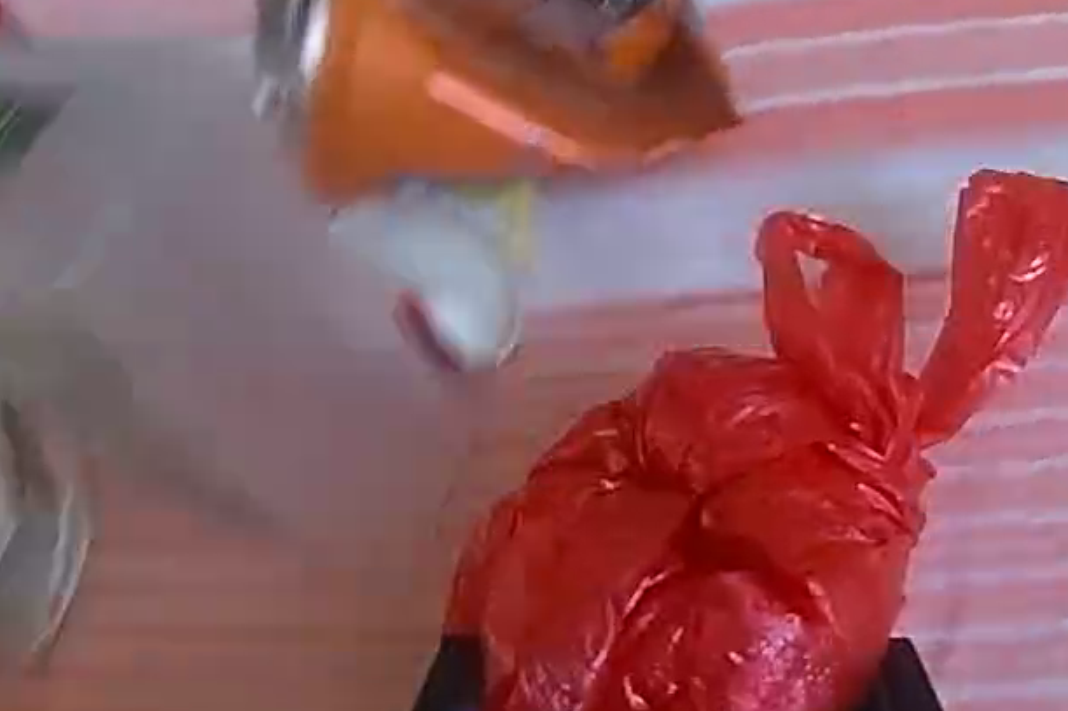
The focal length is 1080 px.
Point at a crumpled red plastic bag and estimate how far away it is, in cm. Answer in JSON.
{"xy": [693, 638], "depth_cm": 10.1}
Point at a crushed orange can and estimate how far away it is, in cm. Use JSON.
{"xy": [465, 62], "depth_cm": 17.1}
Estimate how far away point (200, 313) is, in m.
0.114
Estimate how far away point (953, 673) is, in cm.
13.7
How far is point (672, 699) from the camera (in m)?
0.100
